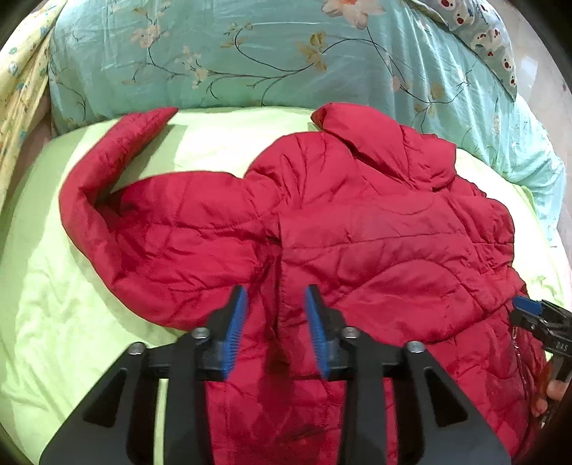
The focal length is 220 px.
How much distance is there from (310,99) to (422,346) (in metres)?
0.370

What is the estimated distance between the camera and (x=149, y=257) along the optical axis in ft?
0.529

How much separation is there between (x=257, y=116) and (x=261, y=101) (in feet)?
0.115

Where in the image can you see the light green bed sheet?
(53, 322)

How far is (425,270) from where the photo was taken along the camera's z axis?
0.516 feet

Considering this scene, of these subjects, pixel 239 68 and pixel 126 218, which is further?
pixel 239 68

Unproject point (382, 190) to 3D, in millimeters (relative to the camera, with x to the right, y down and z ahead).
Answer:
(130, -53, 243)

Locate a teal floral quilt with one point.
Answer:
(250, 53)

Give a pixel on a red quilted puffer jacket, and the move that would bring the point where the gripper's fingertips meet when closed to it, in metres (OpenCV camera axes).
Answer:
[357,229], offset (0.063, -0.039, 0.032)

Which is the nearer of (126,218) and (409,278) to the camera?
(409,278)

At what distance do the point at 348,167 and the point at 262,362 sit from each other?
0.209 metres

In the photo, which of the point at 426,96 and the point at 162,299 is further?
the point at 426,96

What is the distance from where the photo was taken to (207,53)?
0.774 ft

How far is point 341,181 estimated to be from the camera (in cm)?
21.3

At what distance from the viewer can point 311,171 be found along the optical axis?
0.687ft

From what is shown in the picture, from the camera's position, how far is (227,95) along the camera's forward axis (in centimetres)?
30.6

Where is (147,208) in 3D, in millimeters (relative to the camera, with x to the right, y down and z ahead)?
(-123, -25, 184)

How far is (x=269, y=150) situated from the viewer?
239 mm

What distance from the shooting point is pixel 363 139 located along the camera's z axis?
25.0 centimetres
